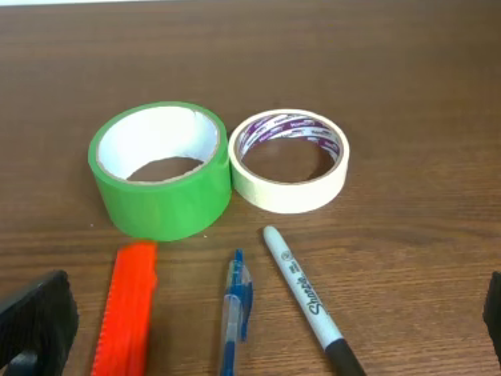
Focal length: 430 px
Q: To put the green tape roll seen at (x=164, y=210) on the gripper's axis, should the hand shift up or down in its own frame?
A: down
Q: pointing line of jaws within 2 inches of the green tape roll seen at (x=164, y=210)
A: no
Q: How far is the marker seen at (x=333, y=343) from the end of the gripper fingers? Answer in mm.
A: 152 millimeters
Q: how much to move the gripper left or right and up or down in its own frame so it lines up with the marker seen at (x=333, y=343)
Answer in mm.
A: right 26 millimeters / down 121 millimeters
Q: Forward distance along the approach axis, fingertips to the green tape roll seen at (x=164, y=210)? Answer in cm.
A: 14.8 centimeters
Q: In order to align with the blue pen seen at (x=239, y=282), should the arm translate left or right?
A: left
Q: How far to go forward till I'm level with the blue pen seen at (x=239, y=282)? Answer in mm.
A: 123 millimeters
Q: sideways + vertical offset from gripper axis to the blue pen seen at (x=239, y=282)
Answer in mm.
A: left 27 millimeters / down 113 millimeters
